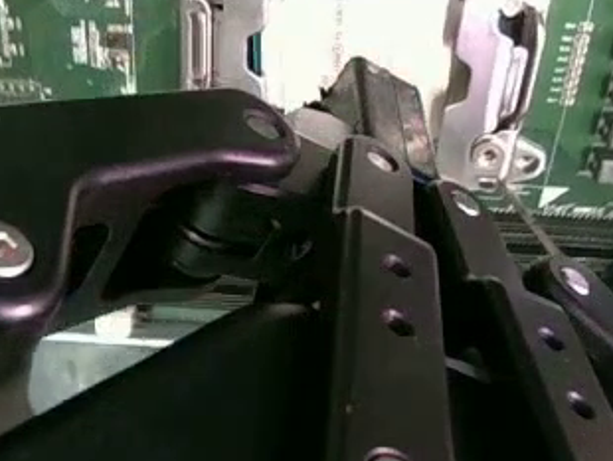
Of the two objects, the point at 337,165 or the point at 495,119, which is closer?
the point at 337,165

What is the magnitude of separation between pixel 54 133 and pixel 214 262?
32mm

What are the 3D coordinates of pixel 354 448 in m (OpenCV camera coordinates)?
(0.004, 0.018, 0.067)

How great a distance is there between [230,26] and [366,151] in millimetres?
69

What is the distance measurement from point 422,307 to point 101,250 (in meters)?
0.041

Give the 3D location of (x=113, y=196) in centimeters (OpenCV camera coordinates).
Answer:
(-2.3, -0.4, 9.4)

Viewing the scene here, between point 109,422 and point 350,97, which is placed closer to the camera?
point 109,422

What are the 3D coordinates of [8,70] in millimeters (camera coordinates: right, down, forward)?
(-74, -40, 191)

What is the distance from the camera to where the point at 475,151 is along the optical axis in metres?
0.196

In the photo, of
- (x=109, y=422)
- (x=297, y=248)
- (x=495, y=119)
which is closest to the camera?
(x=109, y=422)

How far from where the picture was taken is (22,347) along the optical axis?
7.4cm

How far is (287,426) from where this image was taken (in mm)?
78

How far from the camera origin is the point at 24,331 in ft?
0.238

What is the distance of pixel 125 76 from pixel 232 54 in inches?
1.16

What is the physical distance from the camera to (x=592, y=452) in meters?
0.081

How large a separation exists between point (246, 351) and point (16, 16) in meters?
0.134

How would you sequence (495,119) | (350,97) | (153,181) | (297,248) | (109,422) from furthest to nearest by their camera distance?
(495,119) → (350,97) → (297,248) → (153,181) → (109,422)

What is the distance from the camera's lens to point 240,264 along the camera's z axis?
11.6 centimetres

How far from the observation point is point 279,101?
187mm

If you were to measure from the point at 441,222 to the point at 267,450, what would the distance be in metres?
0.057

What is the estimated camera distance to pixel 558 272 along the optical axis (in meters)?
0.122

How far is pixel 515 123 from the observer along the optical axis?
19.1cm

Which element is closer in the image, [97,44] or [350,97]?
[350,97]
